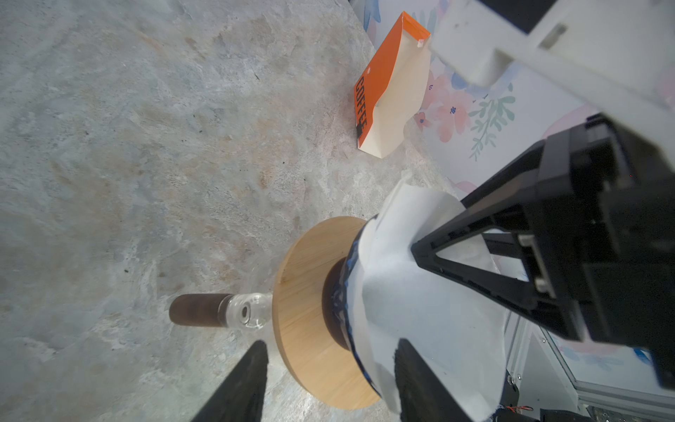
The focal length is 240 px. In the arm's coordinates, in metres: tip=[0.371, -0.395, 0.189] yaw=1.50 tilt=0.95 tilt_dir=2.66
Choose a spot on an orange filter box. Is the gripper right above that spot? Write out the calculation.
Orange filter box: pixel (390, 87)
Going straight down, the gripper lands at: (284, 341)
Error right in the image ≈ 0.146 m
Error up in the image ≈ 0.298 m
Image right, in the arm's axes = (cos(yaw), sin(yaw)) = (cos(1.50), sin(1.50)) = (0.071, 0.997)
Image up, in the arm's axes = (-sin(yaw), cos(yaw)) = (-0.997, 0.071)
Move = error right × image right + error up × image up = 0.146 × (0.071, 0.997) + 0.298 × (-0.997, 0.071) = (-0.287, 0.167) m
New position = tip + move = (0.371, -0.395) + (-0.287, 0.167) = (0.084, -0.228) m
Length of the move = √((-0.287)² + 0.167²) = 0.332 m
Lined up (within 0.02 m)? 0.332 ≥ 0.02, so no
